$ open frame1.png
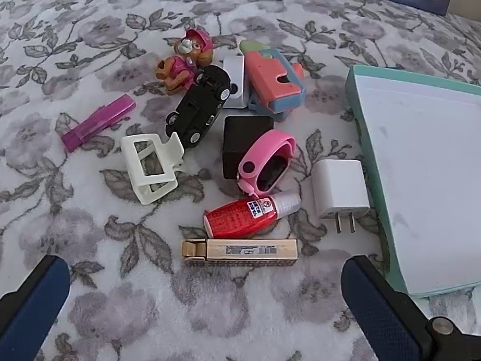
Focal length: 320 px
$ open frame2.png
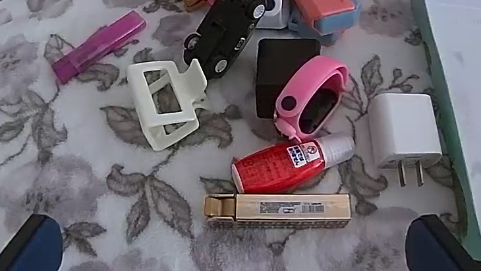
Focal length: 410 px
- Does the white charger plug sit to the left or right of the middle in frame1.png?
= right
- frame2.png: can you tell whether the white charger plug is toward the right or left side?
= right
